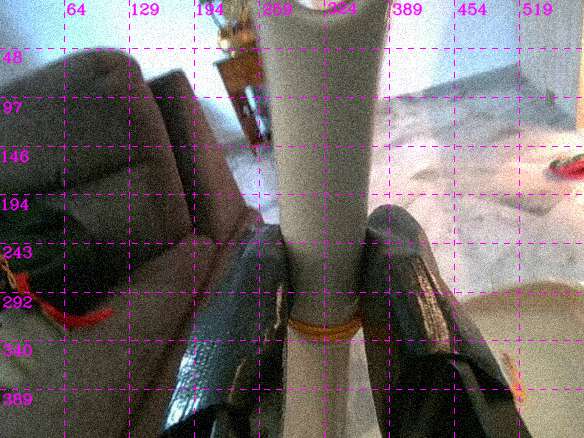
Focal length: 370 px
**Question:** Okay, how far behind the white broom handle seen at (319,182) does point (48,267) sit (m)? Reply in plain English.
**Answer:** Approximately 0.489 meters.

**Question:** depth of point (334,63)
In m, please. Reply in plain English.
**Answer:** I'd say 0.062 meters.

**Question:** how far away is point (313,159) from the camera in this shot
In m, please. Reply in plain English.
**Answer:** Depth: 0.072 meters.

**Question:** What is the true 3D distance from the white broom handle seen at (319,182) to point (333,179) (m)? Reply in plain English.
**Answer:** About 0.003 meters, straight-line.

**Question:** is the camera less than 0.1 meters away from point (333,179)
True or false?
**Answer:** true

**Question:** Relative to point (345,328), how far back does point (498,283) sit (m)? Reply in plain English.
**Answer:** Point (498,283) sits 0.913 meters further back.

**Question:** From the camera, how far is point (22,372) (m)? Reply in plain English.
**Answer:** It's 0.611 meters away.

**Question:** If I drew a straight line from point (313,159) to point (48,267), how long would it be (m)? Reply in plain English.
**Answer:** Estimated: 0.626 meters.

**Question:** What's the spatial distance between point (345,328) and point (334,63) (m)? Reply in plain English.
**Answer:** About 0.066 meters apart.

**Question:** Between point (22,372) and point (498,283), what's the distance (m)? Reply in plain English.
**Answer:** It's about 1.080 meters.

